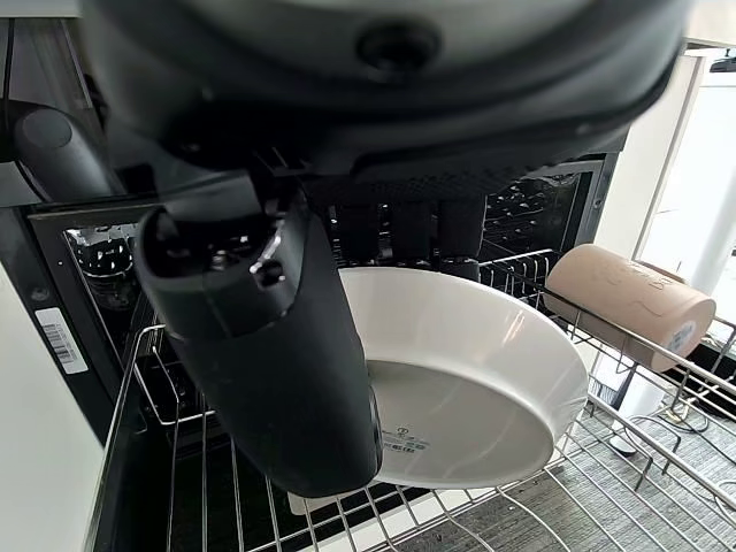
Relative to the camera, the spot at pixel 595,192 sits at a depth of 38.5 cm.
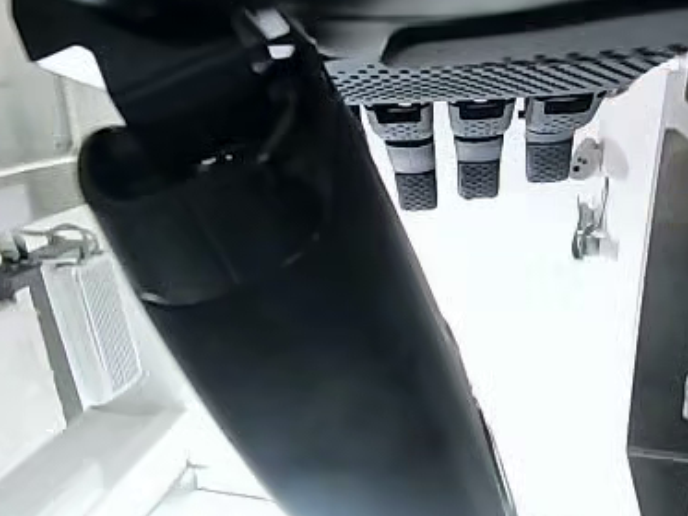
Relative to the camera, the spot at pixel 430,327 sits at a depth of 6.6 cm.
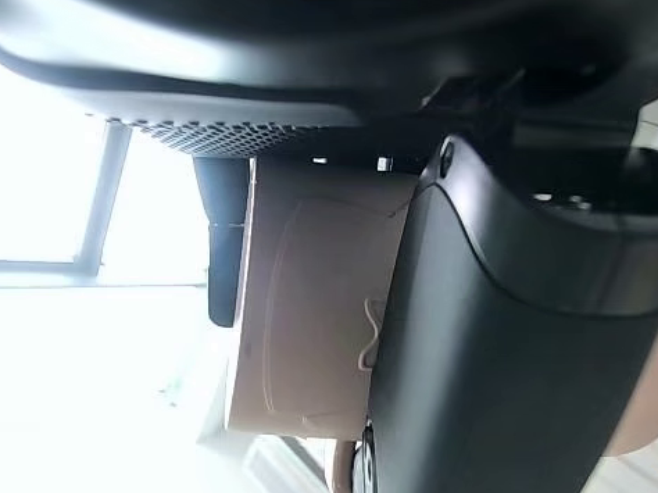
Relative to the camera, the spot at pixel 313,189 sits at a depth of 9.1 cm.
